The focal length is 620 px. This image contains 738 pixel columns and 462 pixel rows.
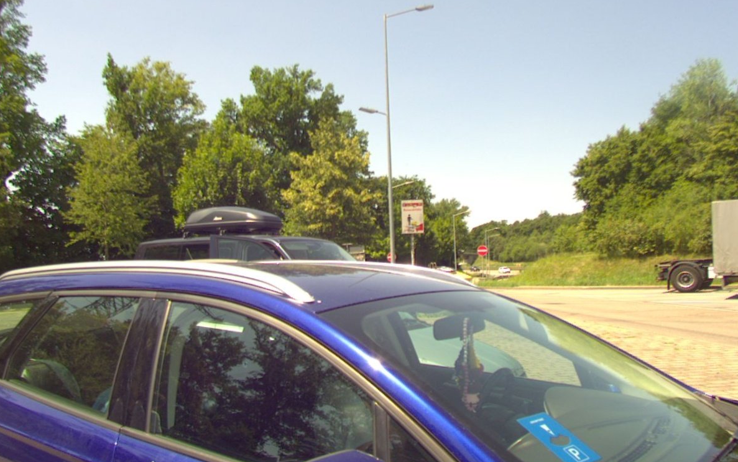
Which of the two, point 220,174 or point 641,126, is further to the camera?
point 641,126

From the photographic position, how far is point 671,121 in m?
51.2

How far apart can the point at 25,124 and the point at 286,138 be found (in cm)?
3763

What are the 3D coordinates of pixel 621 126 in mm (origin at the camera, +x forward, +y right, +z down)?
(51147, 19263, -7787)

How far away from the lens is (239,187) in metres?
34.1

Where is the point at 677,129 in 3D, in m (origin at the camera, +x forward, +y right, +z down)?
(50.87, 23.20, -7.38)

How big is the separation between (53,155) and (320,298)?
4044 centimetres

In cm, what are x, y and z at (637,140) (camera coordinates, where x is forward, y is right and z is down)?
(5023, 2008, -658)

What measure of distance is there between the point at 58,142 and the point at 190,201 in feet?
47.0

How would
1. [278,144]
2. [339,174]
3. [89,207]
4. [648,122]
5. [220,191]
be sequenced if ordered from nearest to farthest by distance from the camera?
1. [339,174]
2. [89,207]
3. [220,191]
4. [648,122]
5. [278,144]

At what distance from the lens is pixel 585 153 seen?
2113 inches

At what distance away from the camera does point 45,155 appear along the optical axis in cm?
3882

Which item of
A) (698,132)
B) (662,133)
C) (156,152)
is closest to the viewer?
(156,152)

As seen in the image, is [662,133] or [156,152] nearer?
[156,152]

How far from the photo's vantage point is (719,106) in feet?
149

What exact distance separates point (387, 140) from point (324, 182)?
15.2 ft

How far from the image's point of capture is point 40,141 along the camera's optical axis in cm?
3835

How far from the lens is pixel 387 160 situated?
2751 centimetres

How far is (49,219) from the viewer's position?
39301mm

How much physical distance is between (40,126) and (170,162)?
10.5 metres

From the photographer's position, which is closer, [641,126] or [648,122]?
[641,126]

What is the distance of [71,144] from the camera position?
45.7m

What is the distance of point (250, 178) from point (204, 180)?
2.63 metres
